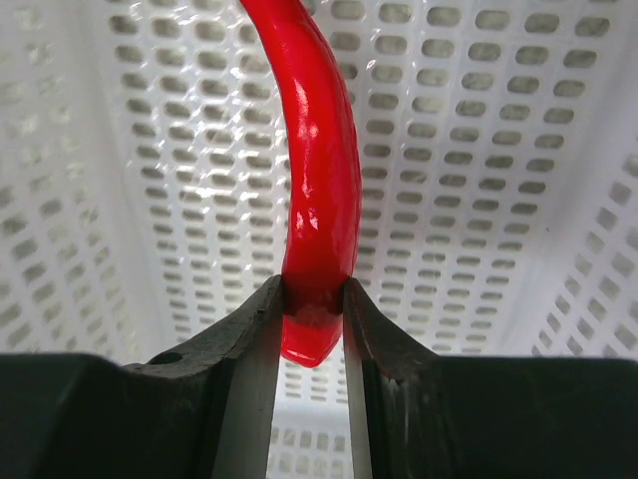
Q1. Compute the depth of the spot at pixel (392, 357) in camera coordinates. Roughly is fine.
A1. From the lens, the spot at pixel (392, 357) is about 74 millimeters away.

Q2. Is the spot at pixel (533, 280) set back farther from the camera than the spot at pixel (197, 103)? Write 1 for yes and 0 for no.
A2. 1

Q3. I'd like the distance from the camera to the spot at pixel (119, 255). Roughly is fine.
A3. The distance between the lens and the spot at pixel (119, 255) is 182 millimeters.

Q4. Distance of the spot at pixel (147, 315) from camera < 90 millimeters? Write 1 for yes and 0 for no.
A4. 0

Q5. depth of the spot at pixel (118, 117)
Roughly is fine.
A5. The depth of the spot at pixel (118, 117) is 156 millimeters.

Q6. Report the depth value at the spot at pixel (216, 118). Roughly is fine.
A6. Along the camera's viewing axis, the spot at pixel (216, 118) is 153 millimeters out.

